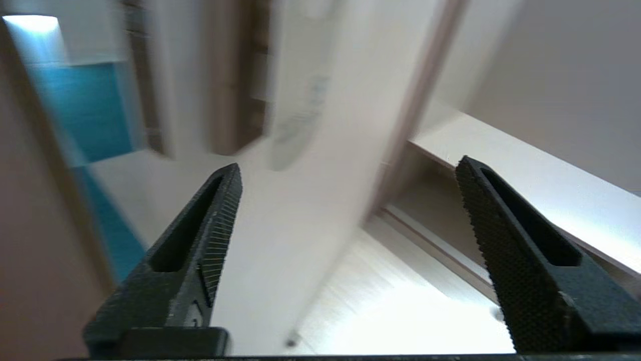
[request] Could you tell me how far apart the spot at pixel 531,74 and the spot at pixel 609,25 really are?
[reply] Somewhere around 22.4 cm.
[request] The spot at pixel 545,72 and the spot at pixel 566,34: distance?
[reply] Just about 11.9 cm.
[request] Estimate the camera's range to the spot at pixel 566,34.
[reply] 101.5 cm, roughly.
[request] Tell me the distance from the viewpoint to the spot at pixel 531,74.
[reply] That's 112.0 cm.
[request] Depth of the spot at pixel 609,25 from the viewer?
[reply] It's about 94.1 cm away.
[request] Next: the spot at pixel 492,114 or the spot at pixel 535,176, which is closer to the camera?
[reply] That's the spot at pixel 535,176.
